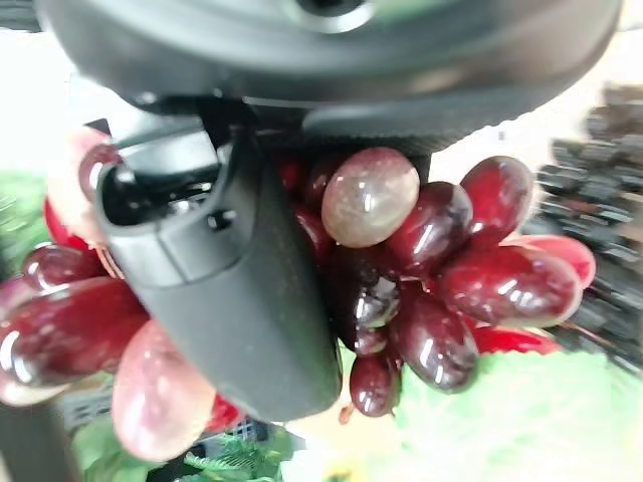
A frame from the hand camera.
What's the depth of the spot at pixel <381, 398> in this frame? Use cm. No need to be exact. Answer in JSON.
Answer: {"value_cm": 10}
Need depth of the spot at pixel <617, 318> from the camera. Use cm. No need to be exact. Answer in JSON.
Answer: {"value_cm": 19}
Give the 3D distance separating the spot at pixel <412, 359> and the spot at pixel <617, 318>. Use cm. No need to be exact. Answer in JSON.
Answer: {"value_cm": 20}
Distance between the spot at pixel <294, 164> and the spot at pixel <16, 364> please
Use cm. No need to be exact. Answer in JSON.
Answer: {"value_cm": 8}
